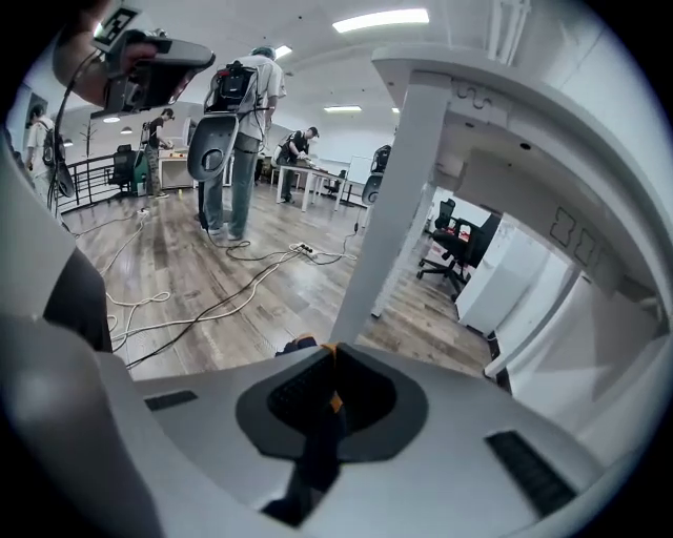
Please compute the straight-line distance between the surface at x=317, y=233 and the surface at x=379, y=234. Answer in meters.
around 1.668 meters
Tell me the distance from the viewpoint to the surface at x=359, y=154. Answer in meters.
around 4.701 meters
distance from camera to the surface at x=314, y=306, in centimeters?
around 78.4 centimeters
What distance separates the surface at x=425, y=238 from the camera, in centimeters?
around 363.1 centimeters
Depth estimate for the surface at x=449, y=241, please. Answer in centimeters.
around 115.8 centimeters
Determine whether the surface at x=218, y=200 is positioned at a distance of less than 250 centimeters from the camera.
yep
